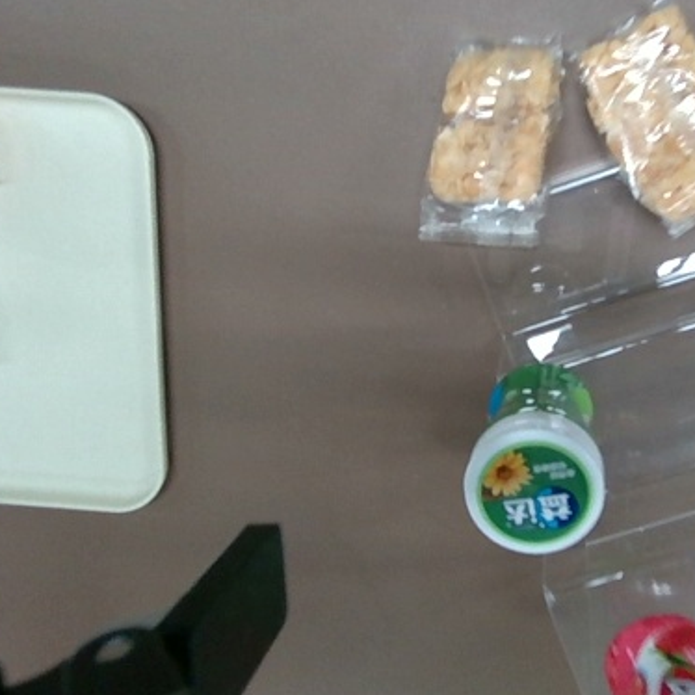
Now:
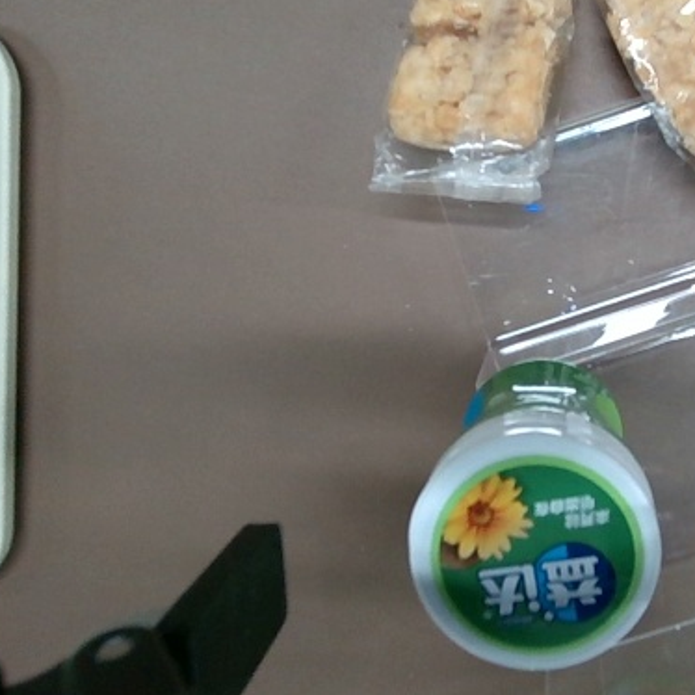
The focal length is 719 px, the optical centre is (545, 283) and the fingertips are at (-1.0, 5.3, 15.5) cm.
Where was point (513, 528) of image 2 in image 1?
[522, 479]
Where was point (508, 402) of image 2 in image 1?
[518, 400]
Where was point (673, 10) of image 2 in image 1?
[634, 99]
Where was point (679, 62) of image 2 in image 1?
[638, 139]
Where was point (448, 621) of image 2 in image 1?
[487, 528]
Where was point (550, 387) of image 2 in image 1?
[544, 389]
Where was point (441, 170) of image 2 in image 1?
[468, 223]
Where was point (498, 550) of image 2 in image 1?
[514, 491]
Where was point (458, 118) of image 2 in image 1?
[479, 186]
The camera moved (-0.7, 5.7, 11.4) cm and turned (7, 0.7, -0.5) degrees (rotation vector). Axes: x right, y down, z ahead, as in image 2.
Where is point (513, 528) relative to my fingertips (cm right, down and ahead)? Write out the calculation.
In image 1: (522, 479)
Lens distortion: small
Without the rotation = (522, 479) rotated by (-7, -0.7, 0.5) degrees = (510, 577)
Disparity in y = 577 − 528 = 49 px
Pixels from centre = 577 − 283 = 294 px
Depth = (focal length × move down − pixels from centre × move ahead) ÷ disparity = (719 × 5.7 − 294 × 11.4) ÷ 49 = (4098.3 − 3351.6) ÷ 49 = 746.7 ÷ 49 = 15.2 cm
Right of the camera = (x − centre x) × depth ÷ focal length = (513 − 545) × 15.2 ÷ 719 = -0.7 cm
Down from the camera = (y − centre y) × depth ÷ focal length = (528 − 283) × 15.2 ÷ 719 = 5.2 cm
Offset = (right, down, depth) − fingertips = (-0.7, 5.2, 15.2) − (-1.0, 5.3, 15.5) = (0.3, -0.1, -0.3) cm
Between the fingers? yes
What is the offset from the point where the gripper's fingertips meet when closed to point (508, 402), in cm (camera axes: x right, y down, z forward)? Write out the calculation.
In image 1: (518, 400)
Lens distortion: small
Without the rotation = (518, 400) rotated by (-7, -0.7, 0.5) degrees = (507, 492)
Disparity in y = 492 − 402 = 90 px
Pixels from centre = 492 − 283 = 209 px
Depth = (focal length × move down − pixels from centre × move ahead) ÷ disparity = (719 × 5.7 − 209 × 11.4) ÷ 90 = (4098.3 − 2382.6) ÷ 90 = 1715.7 ÷ 90 = 19.1 cm
Right of the camera = (x − centre x) × depth ÷ focal length = (508 − 545) × 19.1 ÷ 719 = -1.0 cm
Down from the camera = (y − centre y) × depth ÷ focal length = (402 − 283) × 19.1 ÷ 719 = 3.2 cm
Offset = (right, down, depth) − fingertips = (-1.0, 3.2, 19.1) − (-1.0, 5.3, 15.5) = (0.0, -2.1, 3.6) cm
Between the fingers? no
